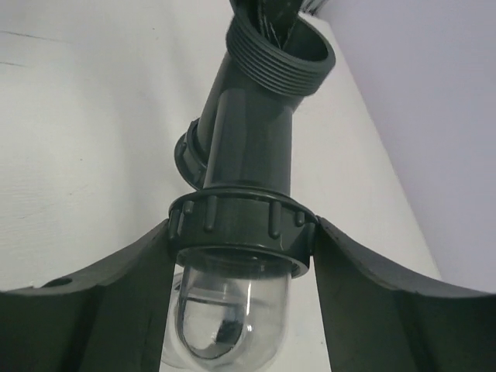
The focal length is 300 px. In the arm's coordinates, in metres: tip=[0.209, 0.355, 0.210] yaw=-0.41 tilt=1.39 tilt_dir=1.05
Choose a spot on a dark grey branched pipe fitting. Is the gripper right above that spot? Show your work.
Dark grey branched pipe fitting: at (233, 153)
Spot straight below the gripper: (246, 225)
Offset right in the image ≈ -0.015 m
Offset up in the image ≈ 0.029 m
Image right, in the arm's axes = (cos(yaw), sin(yaw)) = (cos(-0.41), sin(-0.41)) = (0.917, -0.399)
Image up, in the arm's axes = (-sin(yaw), cos(yaw)) = (0.399, 0.917)
Move = offset right · image right + offset up · image up = -0.015 · (0.917, -0.399) + 0.029 · (0.399, 0.917) = (-0.002, 0.033) m
New position = tip + move = (0.209, 0.355) + (-0.002, 0.033) = (0.207, 0.388) m
Distance to move = √((-0.002)² + 0.033²) = 0.033 m
Lined up (within 0.02 m)? 0.033 ≥ 0.02, so no
